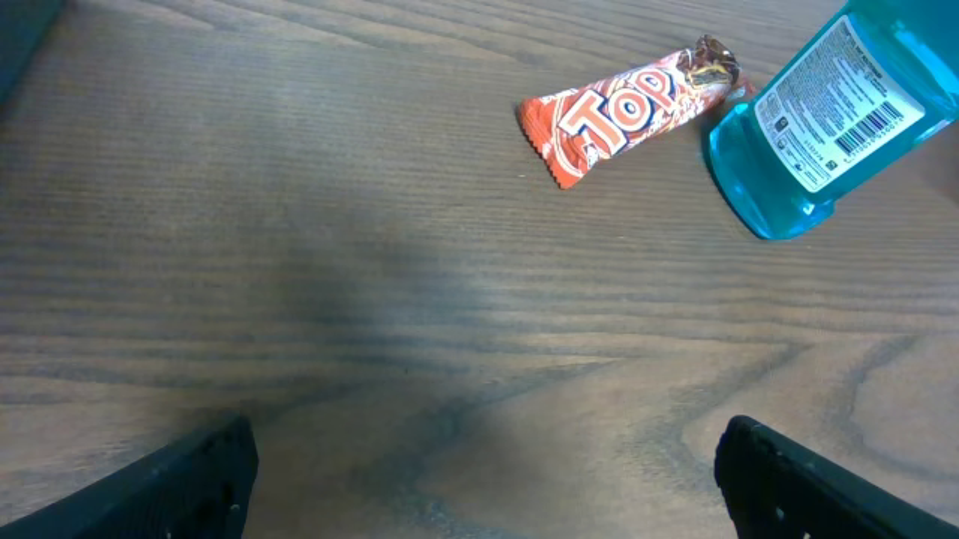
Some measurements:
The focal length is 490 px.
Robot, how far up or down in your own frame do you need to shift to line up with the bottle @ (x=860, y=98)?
Nudge it 4.8 cm up.
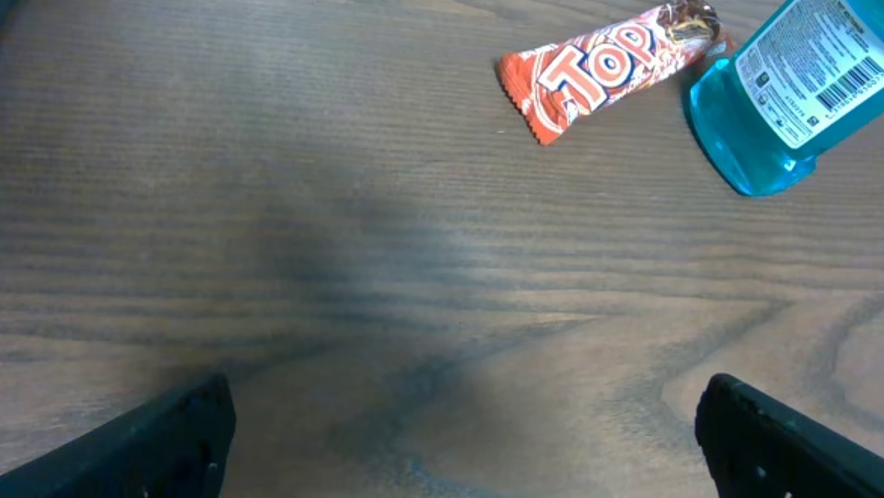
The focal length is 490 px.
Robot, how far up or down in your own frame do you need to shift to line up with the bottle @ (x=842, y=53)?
Nudge it 4.8 cm up.
